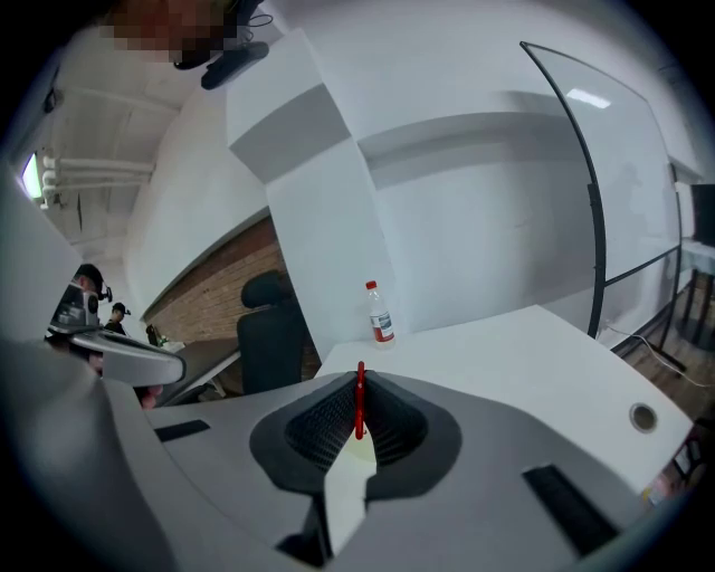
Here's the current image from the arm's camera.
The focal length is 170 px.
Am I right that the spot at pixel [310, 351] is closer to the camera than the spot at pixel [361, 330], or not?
No.
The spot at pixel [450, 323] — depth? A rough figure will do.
70 cm.
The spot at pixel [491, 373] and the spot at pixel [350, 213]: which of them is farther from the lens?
The spot at pixel [350, 213].
